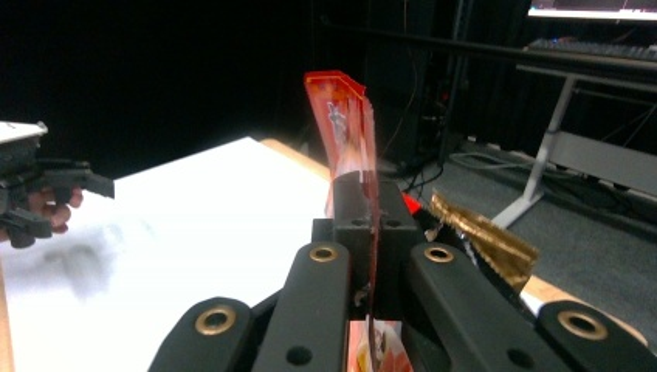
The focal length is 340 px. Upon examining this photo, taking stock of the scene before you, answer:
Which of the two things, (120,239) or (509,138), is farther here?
(509,138)

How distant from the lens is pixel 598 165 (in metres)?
1.443

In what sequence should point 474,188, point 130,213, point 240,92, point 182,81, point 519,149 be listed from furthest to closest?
point 519,149 → point 474,188 → point 240,92 → point 182,81 → point 130,213

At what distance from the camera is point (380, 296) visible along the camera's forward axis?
8.3 cm

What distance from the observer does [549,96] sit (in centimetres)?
185.7

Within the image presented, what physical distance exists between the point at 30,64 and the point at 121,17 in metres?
0.306

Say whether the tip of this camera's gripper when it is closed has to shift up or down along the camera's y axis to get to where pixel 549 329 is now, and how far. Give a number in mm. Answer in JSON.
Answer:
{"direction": "down", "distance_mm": 17}

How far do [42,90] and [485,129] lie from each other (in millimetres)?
2249

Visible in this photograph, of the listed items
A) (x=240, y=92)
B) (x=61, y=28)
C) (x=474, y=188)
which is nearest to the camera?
(x=61, y=28)

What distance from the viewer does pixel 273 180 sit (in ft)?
2.221

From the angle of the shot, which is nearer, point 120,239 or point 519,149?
point 120,239

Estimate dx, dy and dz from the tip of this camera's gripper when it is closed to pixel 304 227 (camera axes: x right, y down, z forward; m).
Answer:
(-0.047, 0.062, 0.441)

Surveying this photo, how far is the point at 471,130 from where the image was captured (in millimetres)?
2274

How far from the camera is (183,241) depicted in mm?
525

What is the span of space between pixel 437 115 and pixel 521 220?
711 mm

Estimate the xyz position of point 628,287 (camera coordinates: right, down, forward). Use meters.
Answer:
(1.135, 0.387, 1.265)

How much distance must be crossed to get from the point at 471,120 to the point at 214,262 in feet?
7.071

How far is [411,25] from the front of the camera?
4.822ft

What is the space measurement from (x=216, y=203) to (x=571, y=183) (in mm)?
1989

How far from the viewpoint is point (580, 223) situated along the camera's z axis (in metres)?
1.574

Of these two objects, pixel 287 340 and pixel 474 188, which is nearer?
pixel 287 340

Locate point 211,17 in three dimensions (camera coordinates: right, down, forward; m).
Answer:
(-0.460, -0.662, 1.325)

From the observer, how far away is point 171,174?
0.700 metres

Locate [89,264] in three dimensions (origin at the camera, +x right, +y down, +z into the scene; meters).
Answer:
(-0.345, 0.114, 0.483)

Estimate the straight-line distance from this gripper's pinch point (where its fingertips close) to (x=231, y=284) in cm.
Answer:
38.8

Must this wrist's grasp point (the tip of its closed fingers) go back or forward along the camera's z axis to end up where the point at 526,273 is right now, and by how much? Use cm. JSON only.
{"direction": "forward", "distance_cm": 9.2}

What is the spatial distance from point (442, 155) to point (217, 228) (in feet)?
4.822
